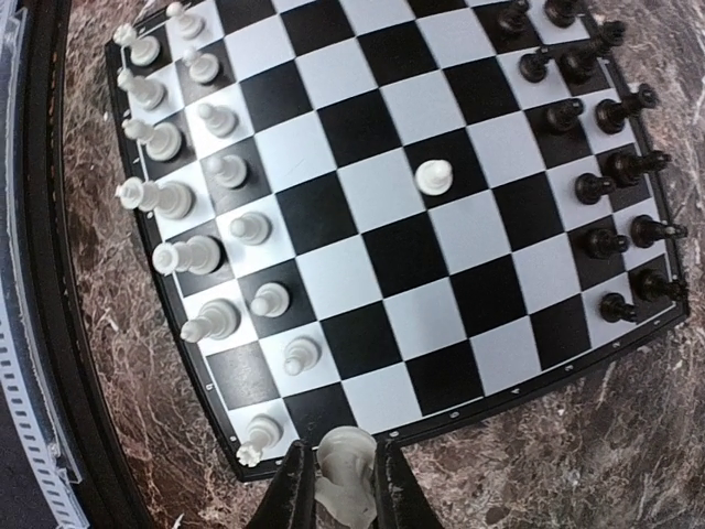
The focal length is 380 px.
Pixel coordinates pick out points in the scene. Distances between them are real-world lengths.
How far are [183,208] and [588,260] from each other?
202mm

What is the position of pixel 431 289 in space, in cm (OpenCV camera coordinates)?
(4.1, 1.1, 16.9)

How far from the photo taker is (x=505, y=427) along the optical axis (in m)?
0.187

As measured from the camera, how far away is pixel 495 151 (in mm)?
163

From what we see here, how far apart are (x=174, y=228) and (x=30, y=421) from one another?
0.733 feet

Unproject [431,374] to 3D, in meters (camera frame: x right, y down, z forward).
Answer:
(0.042, 0.052, 0.172)

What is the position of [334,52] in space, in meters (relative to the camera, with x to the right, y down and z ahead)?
(-0.004, -0.105, 0.166)

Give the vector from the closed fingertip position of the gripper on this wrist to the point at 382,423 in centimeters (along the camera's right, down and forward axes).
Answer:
(2.0, 2.7, 8.2)

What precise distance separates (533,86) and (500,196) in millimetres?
62

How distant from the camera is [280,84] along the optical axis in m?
0.170

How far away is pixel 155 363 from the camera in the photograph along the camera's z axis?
202 mm

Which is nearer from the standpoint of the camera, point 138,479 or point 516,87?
point 516,87

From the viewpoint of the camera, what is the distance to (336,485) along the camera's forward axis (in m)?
0.075

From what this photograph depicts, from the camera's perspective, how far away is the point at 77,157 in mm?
200

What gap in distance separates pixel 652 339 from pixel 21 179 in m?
0.430

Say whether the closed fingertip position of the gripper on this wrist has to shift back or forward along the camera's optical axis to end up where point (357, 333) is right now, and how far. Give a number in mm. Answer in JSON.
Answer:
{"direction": "forward", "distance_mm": 80}

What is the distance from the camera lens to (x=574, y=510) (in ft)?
0.609

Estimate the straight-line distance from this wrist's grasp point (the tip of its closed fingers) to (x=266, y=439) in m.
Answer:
0.094

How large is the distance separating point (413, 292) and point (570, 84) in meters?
0.137

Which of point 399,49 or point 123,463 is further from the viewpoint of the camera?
point 123,463

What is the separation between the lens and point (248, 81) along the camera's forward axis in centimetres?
17.1

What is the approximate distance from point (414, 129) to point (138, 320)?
186 millimetres

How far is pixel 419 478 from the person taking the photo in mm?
193

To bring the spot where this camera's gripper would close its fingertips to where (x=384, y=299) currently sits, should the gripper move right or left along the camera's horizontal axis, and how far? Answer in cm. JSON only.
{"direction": "right", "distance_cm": 1.9}
